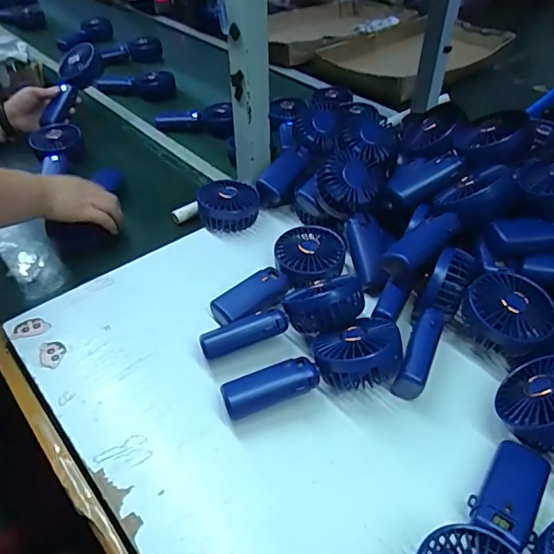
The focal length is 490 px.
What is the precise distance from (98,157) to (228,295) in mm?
450

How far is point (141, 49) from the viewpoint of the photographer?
1.419 m

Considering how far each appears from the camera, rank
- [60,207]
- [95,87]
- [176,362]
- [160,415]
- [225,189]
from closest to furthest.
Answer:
1. [160,415]
2. [176,362]
3. [60,207]
4. [225,189]
5. [95,87]

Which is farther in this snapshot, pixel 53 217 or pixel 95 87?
pixel 95 87

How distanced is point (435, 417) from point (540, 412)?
0.307ft

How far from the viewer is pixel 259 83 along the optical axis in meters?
0.650

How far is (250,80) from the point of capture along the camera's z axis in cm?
64.7

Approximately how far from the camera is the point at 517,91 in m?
1.328

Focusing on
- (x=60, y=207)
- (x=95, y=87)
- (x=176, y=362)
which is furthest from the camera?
(x=95, y=87)

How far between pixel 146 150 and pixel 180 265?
0.364 meters

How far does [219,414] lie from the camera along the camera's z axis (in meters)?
0.483

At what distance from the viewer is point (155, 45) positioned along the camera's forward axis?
1.434 metres

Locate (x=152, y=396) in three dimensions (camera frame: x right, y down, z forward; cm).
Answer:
(-12.6, 12.1, 49.4)

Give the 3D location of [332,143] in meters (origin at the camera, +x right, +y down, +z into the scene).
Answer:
(0.083, -0.202, 0.740)

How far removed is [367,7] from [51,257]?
1.559m

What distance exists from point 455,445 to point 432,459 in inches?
1.08

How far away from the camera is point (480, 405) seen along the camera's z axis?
1.570 ft

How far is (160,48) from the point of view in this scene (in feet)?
4.774

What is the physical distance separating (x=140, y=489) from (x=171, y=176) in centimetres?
57.3

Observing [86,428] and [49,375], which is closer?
[86,428]

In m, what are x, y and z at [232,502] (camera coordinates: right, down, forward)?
(-0.038, 0.193, 0.419)

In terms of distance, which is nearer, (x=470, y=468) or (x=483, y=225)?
(x=470, y=468)

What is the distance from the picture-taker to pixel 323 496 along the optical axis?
1.385 ft
